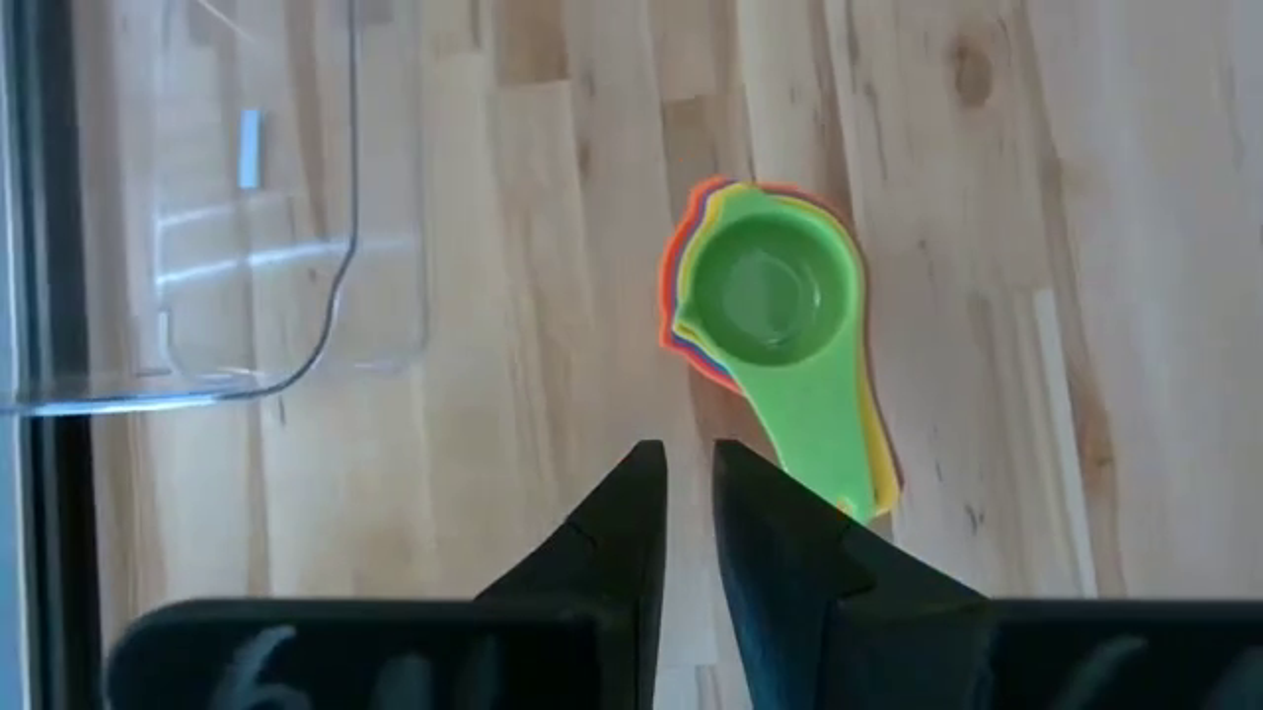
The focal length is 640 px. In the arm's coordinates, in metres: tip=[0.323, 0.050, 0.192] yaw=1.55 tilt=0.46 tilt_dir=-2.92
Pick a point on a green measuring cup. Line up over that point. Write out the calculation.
Green measuring cup: at (774, 292)
Spot straight below the gripper: (709, 439)
Gap right in the picture ≈ 0.029 m
Gap up in the picture ≈ 0.062 m
Picture right, in the arm's axes = (cos(yaw), sin(yaw)) = (cos(1.55), sin(1.55)) = (0.021, 1.000)
Picture up, in the arm's axes = (-sin(yaw), cos(yaw)) = (-1.000, 0.021)
Move = gap right × picture right + gap up × picture up = 0.029 × (0.021, 1.000) + 0.062 × (-1.000, 0.021) = (-0.061, 0.030) m
New position = tip + move = (0.323, 0.050) + (-0.061, 0.030) = (0.262, 0.080) m
Distance to move = √((-0.061)² + 0.030²) = 0.068 m
Lined up to begin with (within 0.02 m)? 0.068 ≥ 0.02, so no
